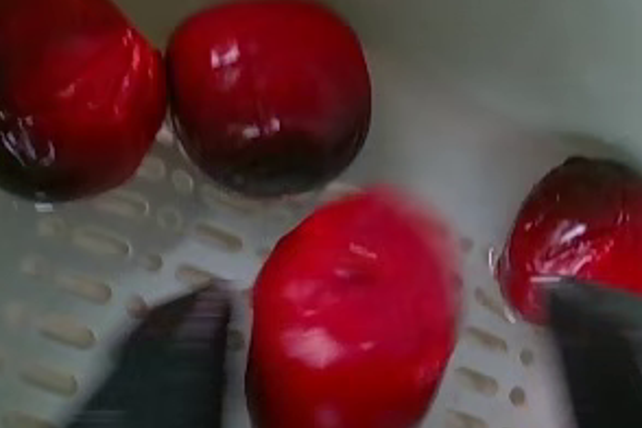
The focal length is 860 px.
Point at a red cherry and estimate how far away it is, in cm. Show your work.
Position in the image: (354, 300)
Edge pixels: (253, 326), (453, 344)
Span in the image = √((453 - 253)² + (344 - 326)²) = 201 px
Actual span ≈ 2.3 cm
Depth = focal length × actual span / span in the image = 860 × 2.3 / 201 = 9.8 cm
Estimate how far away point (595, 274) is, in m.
0.133
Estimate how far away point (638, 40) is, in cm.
11.2
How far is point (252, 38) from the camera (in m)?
0.120
